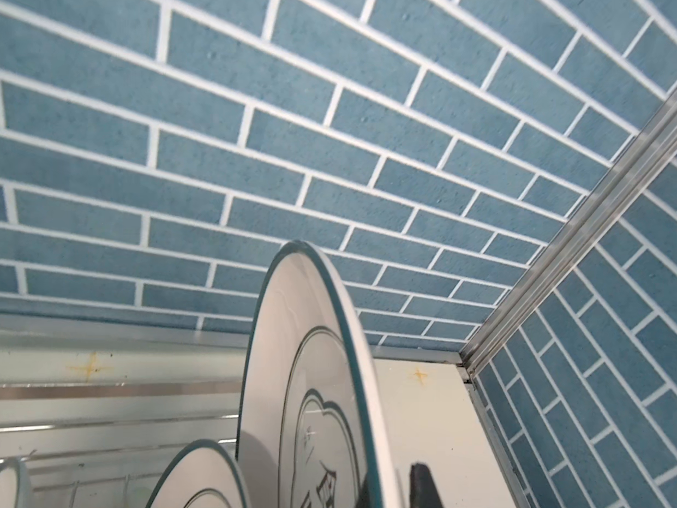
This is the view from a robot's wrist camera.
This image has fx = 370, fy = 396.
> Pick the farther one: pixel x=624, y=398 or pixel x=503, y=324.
pixel x=503, y=324
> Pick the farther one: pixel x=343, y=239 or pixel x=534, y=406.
pixel x=534, y=406
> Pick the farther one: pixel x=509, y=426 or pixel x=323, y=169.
pixel x=509, y=426
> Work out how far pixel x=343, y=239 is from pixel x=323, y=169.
about 9 cm
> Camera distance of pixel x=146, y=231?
about 38 cm
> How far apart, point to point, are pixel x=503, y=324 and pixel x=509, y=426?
about 15 cm
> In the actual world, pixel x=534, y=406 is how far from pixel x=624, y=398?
about 13 cm
